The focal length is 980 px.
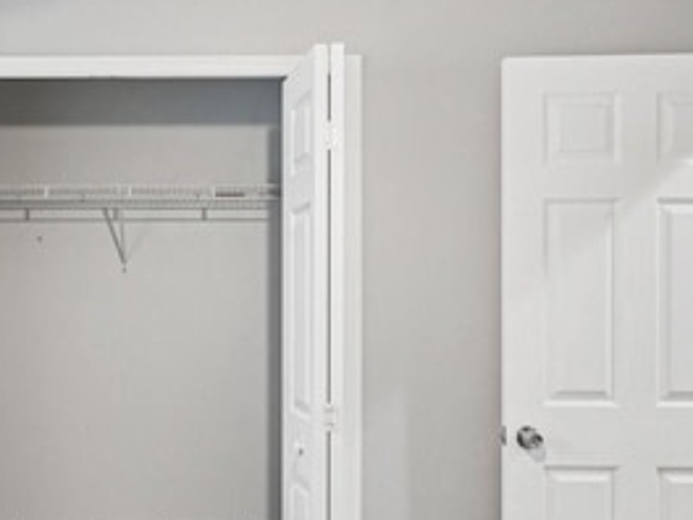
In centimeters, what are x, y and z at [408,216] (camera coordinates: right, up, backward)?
(18, 14, -327)

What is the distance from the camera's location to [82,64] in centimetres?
312

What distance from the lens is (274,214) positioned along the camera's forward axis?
4.07 m

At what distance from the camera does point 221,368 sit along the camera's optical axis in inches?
159

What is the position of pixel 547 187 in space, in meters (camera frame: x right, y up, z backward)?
(0.59, 0.21, -3.19)

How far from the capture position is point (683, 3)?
347 cm

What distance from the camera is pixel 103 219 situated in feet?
13.0

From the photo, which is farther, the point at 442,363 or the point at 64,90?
the point at 64,90

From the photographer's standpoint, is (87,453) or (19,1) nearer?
(19,1)

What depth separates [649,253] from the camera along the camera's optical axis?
3214 millimetres

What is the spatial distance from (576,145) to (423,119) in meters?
0.46

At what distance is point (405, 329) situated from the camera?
128 inches

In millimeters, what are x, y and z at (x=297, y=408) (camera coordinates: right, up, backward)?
(-156, -464, -3069)

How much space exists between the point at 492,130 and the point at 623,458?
1.10 meters

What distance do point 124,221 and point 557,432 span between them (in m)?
1.87

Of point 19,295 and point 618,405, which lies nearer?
point 618,405

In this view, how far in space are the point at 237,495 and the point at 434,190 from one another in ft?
5.14

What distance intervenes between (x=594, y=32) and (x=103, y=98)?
185 centimetres

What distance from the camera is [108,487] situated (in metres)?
3.92

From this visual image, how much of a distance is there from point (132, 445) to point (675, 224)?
2162 mm

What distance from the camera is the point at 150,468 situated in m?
3.96
